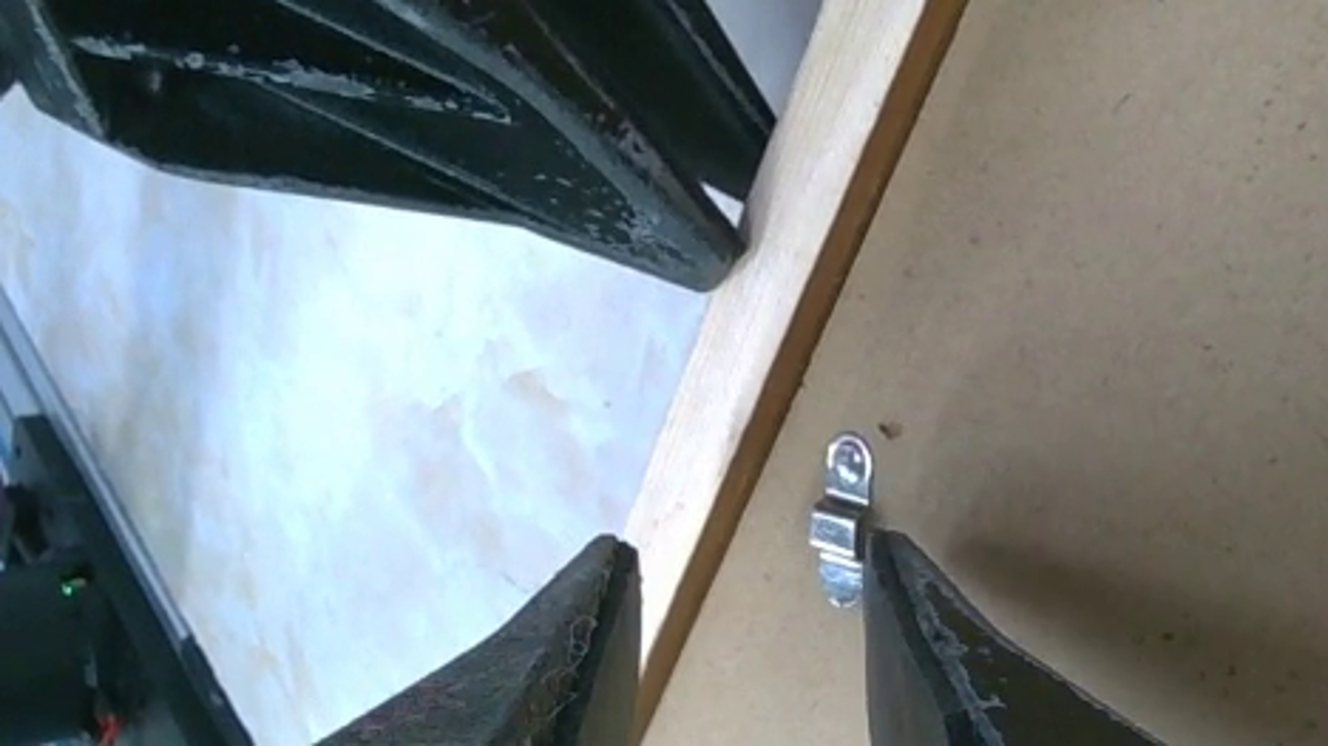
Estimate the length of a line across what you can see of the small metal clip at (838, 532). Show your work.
True size ≈ 2.3 cm
Edge pixels: (832, 602), (848, 435)
Size in the image = √((848 − 832)² + (602 − 435)²) = 168 px
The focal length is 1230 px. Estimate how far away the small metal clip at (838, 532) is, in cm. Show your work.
Depth = focal length × true size ÷ size in the image = 1230 × 2.3 ÷ 168 = 16.8 cm
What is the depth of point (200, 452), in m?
0.368
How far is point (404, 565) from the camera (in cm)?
28.2
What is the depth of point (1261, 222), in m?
0.120
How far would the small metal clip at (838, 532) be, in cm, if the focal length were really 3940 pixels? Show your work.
Depth = focal length × true size ÷ size in the image = 3940 × 2.3 ÷ 168 = 53.9 cm
